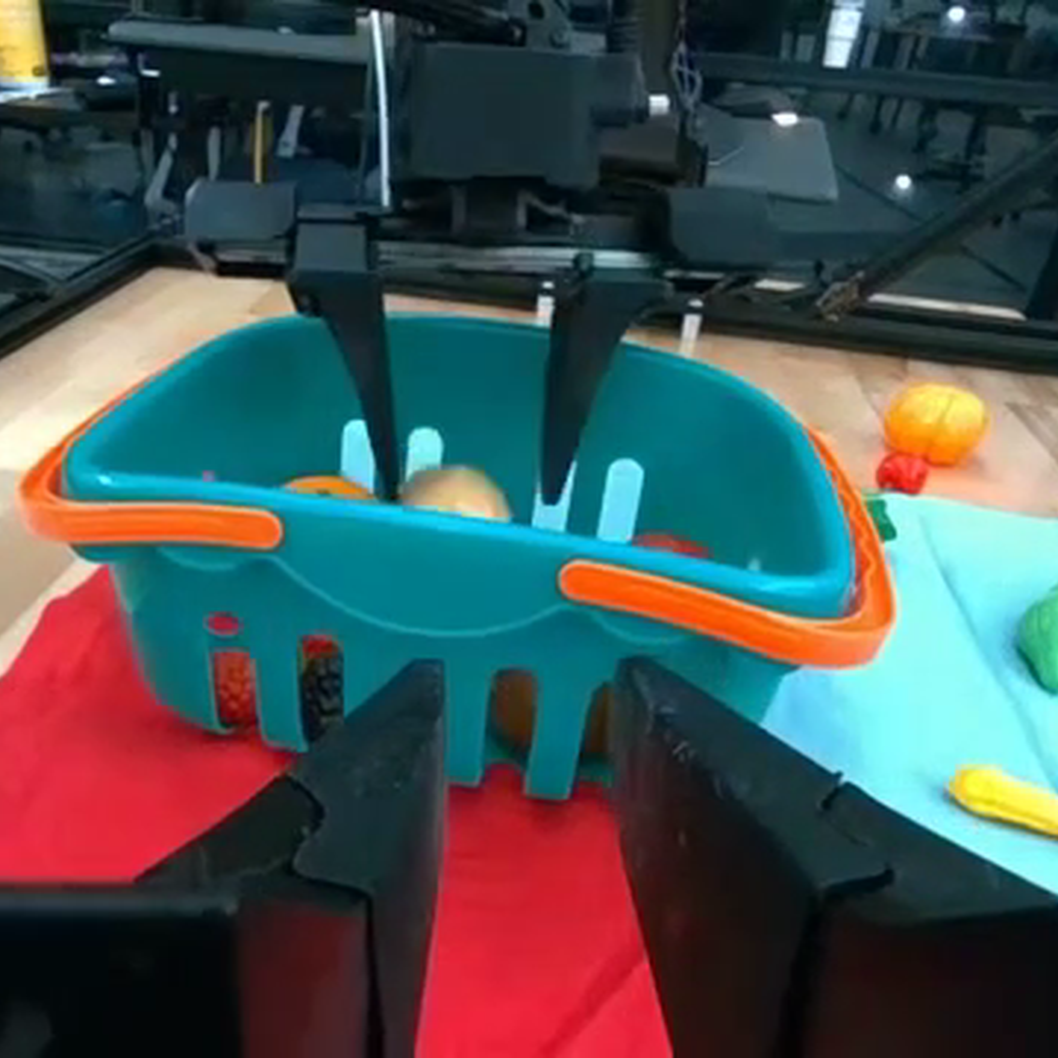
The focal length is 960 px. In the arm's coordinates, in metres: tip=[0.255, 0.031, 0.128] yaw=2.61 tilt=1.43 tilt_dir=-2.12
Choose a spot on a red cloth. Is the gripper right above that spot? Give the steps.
Red cloth: pixel (69, 780)
Going straight down, the gripper lands: below the picture
Gap right in the picture ≈ -0.113 m
Gap up in the picture ≈ 0.127 m
Picture right, in the arm's axes = (cos(yaw), sin(yaw)) = (cos(2.61), sin(2.61)) = (-0.862, 0.507)
Picture up, in the arm's axes = (-sin(yaw), cos(yaw)) = (-0.507, -0.862)
Move = gap right × picture right + gap up × picture up = -0.113 × (-0.862, 0.507) + 0.127 × (-0.507, -0.862) = (0.033, -0.167) m
Goal = tip + move = (0.255, 0.031) + (0.033, -0.167) = (0.288, -0.136) m
Length of the move = √(0.033² + (-0.167)²) = 0.170 m
Lined up (within 0.02 m)? 0.170 ≥ 0.02, so no
